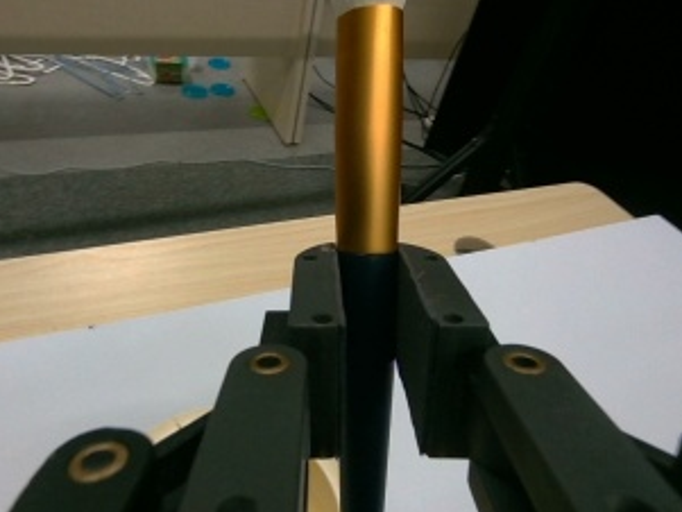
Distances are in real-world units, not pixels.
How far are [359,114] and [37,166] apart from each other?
1.686 metres

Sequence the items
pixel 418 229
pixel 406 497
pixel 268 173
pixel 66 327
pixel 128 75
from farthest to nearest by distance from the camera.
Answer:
pixel 128 75 → pixel 268 173 → pixel 418 229 → pixel 66 327 → pixel 406 497

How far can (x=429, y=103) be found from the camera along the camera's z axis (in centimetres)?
182.2

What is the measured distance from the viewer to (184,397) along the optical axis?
0.984 ft

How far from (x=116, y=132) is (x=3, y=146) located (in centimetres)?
34.2

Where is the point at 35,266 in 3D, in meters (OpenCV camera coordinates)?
(-0.240, 0.008, 0.376)

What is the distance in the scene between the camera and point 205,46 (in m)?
1.468

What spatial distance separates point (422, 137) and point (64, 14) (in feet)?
4.184

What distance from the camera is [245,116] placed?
191.1 centimetres

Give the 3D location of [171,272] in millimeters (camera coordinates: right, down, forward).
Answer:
(-139, 14, 399)

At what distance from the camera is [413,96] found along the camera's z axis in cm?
205.1

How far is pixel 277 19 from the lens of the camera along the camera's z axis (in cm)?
150.2

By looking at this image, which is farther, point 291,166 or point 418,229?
point 291,166

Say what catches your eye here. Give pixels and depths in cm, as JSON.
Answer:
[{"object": "gold ferrule", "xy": [368, 125], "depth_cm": 8.5}]

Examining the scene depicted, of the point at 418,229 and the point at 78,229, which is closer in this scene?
the point at 418,229

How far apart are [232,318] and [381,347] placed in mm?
274

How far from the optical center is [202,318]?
34.8 cm

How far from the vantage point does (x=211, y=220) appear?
144.3cm
